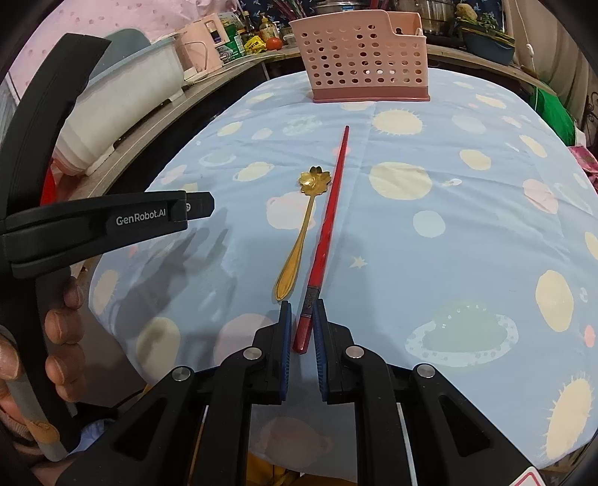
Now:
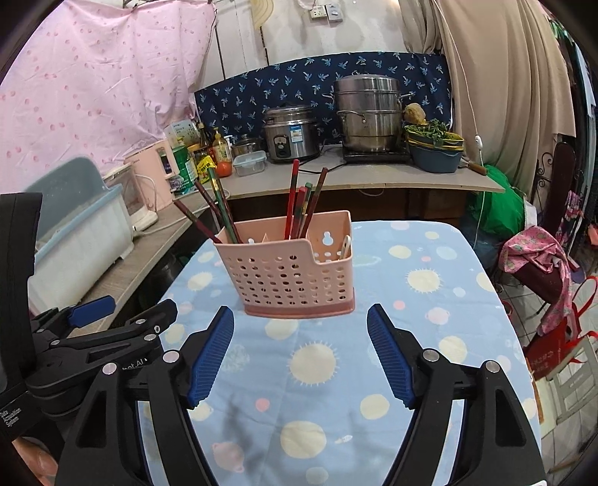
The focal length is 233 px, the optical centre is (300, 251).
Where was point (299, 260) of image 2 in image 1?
[378, 29]
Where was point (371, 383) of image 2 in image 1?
[465, 141]
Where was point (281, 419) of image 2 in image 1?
[367, 161]
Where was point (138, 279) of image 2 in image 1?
[191, 100]
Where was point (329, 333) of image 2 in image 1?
[408, 107]
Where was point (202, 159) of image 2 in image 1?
[250, 39]
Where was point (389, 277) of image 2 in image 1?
[458, 92]
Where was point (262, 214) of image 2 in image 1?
hidden
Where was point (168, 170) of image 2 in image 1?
[218, 40]
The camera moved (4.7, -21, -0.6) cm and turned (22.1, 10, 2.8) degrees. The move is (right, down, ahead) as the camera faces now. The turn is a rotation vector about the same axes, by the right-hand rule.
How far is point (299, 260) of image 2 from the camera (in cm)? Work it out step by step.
Match in image 1: (378, 29)
Lens distortion: too large to triangulate
Estimated depth ≈ 29.3 cm
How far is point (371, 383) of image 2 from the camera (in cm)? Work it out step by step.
Match in image 1: (465, 141)
Lens distortion: too large to triangulate
Estimated depth ≈ 24.8 cm
